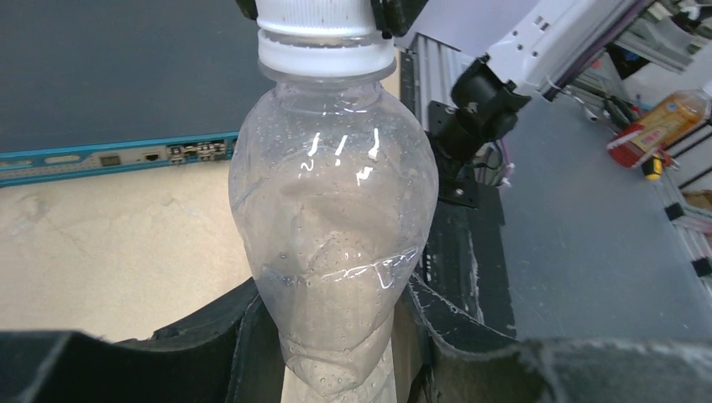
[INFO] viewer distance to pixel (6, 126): 307 mm
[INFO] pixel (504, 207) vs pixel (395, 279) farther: pixel (504, 207)
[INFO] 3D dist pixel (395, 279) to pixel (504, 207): 482 mm
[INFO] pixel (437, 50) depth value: 711 mm
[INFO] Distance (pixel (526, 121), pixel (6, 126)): 726 mm
